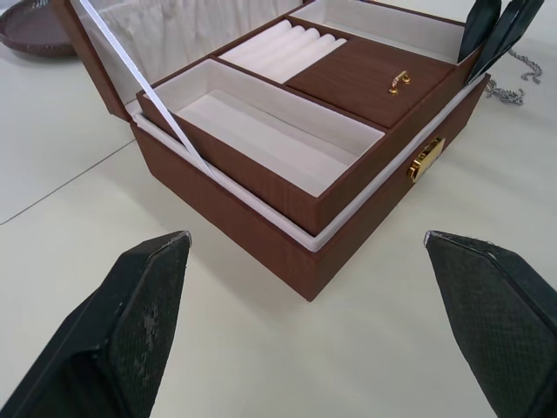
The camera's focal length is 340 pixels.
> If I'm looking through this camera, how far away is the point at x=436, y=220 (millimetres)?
249mm
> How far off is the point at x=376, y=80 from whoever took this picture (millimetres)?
243mm
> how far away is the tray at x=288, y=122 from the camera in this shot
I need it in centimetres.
24.9cm
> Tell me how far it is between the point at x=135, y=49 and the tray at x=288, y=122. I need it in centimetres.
12.0cm
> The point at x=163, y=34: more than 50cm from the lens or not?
No
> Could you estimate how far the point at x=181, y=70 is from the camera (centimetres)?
26.2cm
